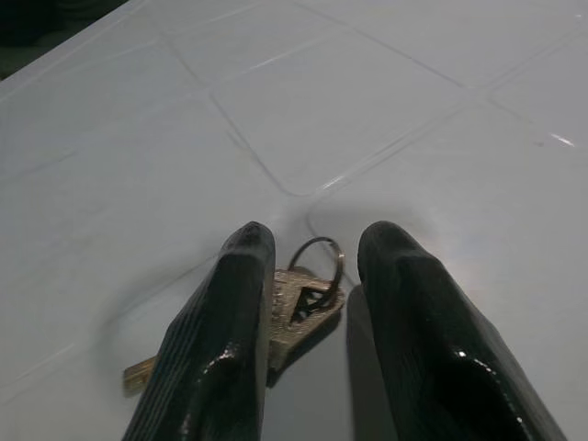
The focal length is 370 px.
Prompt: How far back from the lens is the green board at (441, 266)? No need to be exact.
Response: The camera can't see the green board from here.

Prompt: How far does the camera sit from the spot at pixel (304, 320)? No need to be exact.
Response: Around 4 inches

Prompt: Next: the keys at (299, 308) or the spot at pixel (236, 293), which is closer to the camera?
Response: The spot at pixel (236, 293)

